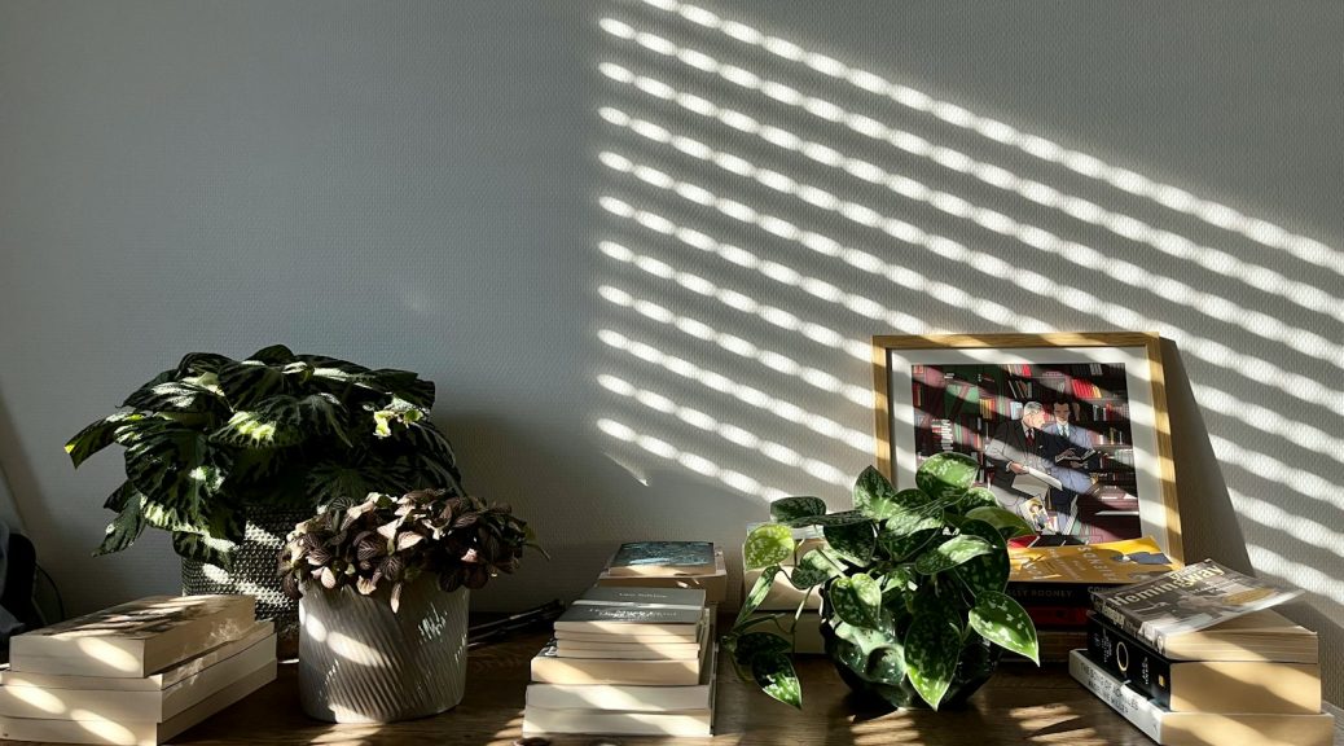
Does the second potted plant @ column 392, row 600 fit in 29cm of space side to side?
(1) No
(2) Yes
(2) Yes

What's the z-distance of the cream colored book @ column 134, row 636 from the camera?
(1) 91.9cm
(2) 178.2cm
(1) 91.9cm

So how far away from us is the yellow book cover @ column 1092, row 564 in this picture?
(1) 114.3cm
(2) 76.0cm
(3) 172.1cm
(1) 114.3cm

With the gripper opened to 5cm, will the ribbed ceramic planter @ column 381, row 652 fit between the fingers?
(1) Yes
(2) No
(2) No

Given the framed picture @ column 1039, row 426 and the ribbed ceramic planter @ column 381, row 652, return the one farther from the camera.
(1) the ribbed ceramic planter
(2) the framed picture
(2) the framed picture

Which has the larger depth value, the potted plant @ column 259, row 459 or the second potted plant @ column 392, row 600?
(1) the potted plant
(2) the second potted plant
(1) the potted plant

